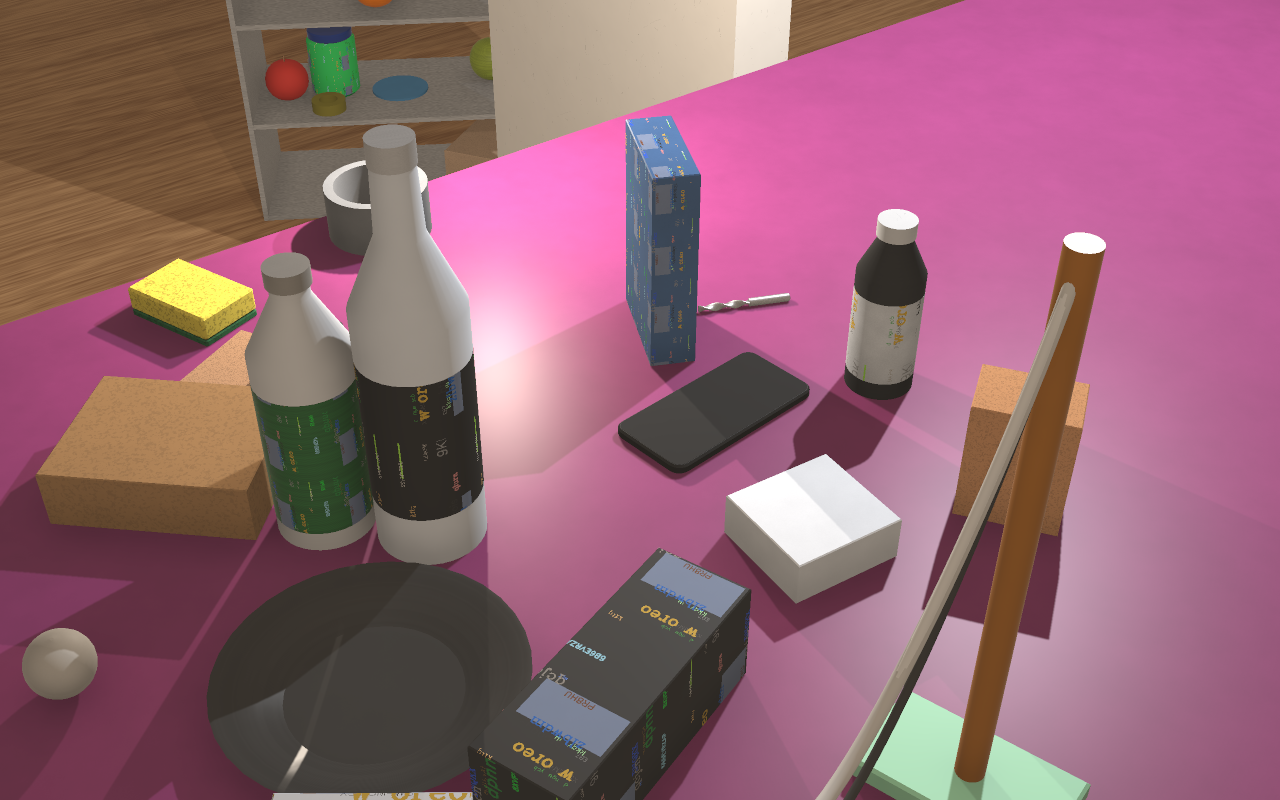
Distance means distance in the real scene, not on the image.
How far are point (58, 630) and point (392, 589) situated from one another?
0.203m

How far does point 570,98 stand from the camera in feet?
7.189

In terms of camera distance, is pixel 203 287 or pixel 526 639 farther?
pixel 203 287

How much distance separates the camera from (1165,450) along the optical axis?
1084 millimetres

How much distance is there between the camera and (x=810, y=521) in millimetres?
968

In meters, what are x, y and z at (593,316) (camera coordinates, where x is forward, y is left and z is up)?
(1.225, 0.039, 0.070)

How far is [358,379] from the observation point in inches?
35.91

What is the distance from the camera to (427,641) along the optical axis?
922 mm

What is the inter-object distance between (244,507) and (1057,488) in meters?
0.551

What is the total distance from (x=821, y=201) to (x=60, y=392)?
27.47 inches

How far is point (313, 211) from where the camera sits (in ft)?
8.540

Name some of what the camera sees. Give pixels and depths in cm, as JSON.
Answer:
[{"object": "plate", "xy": [366, 680], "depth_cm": 89.6}]

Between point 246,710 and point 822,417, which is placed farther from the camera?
point 822,417

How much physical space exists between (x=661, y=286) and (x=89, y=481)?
438mm

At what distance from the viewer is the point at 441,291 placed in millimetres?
876

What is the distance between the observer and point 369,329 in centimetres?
87.5

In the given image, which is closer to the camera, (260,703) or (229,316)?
(260,703)

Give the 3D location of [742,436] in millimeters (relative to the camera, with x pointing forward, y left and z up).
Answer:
(1091, -77, -27)
